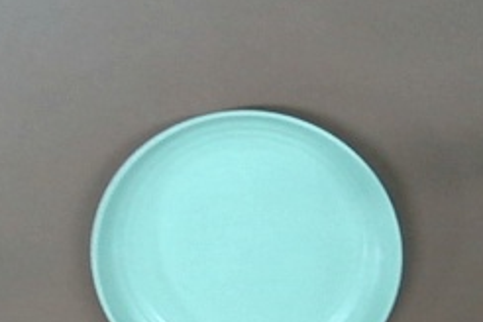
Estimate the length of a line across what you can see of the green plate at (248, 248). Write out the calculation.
Actual size ≈ 19.9 cm
Opposite edges: (91, 254), (401, 254)
Size in pixels = 401 - 91 = 310 px
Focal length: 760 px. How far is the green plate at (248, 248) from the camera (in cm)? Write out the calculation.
Distance from the camera = focal length * actual size / size in pixels = 760 * 19.9 / 310 = 48.8 cm
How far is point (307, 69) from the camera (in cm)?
47.7
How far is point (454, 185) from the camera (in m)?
0.497
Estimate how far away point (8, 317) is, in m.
0.539
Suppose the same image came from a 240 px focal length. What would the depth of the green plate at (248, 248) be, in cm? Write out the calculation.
Distance from the camera = focal length * actual size / size in pixels = 240 * 19.9 / 310 = 15.4 cm
